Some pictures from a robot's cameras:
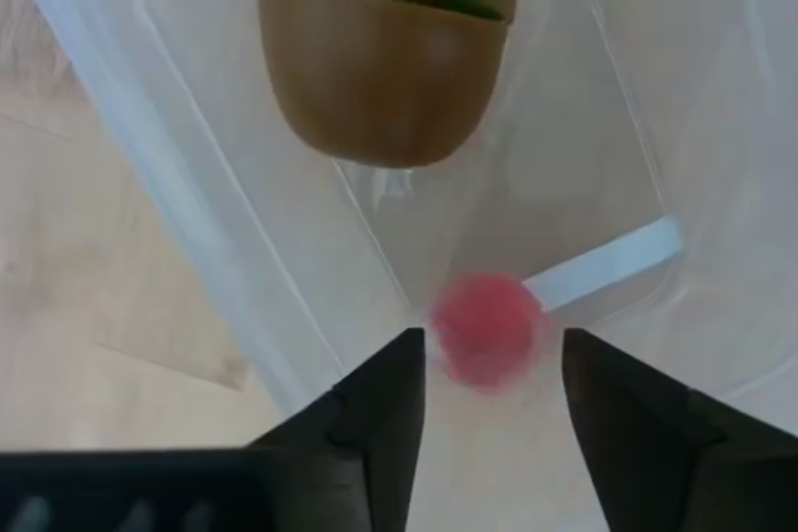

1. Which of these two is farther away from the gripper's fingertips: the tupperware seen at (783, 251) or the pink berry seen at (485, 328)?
The tupperware.
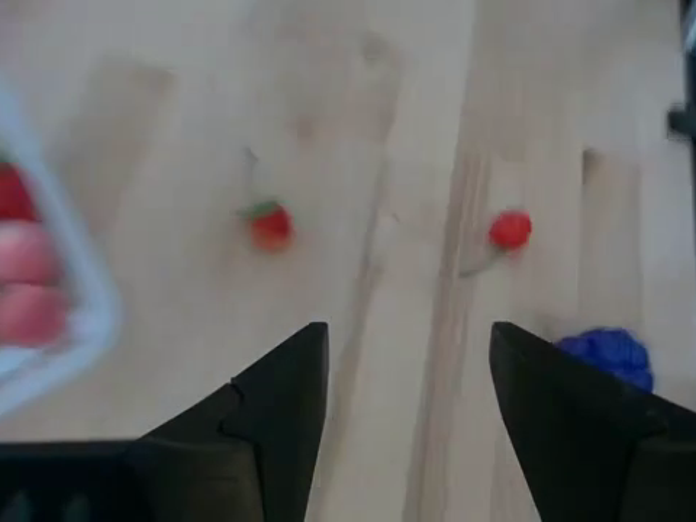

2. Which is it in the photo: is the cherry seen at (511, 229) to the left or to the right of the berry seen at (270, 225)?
Right.
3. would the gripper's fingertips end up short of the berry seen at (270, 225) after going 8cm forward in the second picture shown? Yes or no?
Yes.
